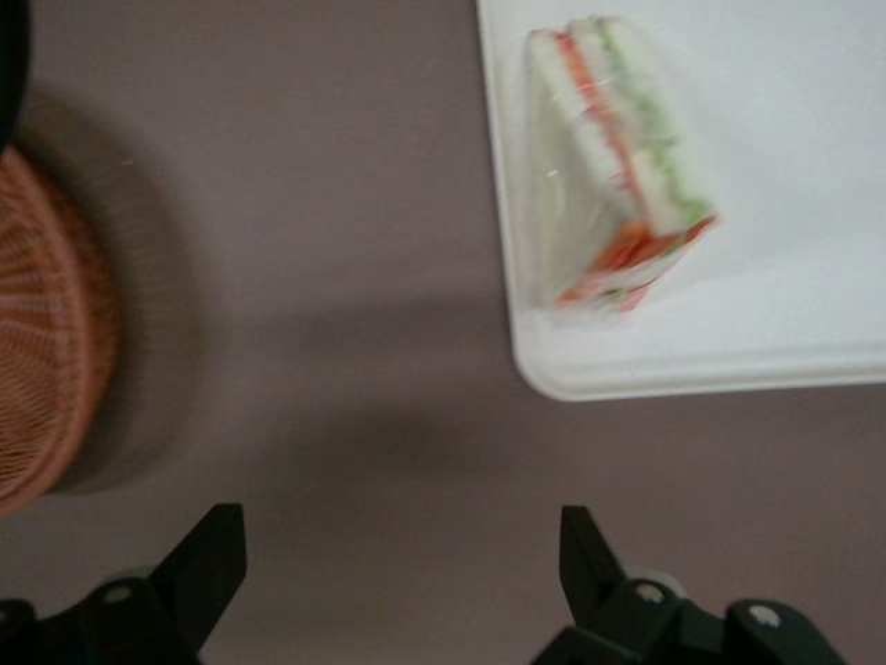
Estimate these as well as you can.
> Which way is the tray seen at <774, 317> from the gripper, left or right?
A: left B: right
B
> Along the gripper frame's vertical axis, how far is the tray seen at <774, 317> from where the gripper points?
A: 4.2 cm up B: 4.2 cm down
A
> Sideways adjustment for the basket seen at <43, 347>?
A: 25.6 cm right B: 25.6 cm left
B
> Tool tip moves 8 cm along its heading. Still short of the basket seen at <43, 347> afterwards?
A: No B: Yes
B
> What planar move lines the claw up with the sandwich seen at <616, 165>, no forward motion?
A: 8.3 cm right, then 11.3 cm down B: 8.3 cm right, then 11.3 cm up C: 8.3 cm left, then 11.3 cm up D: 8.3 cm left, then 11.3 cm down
B
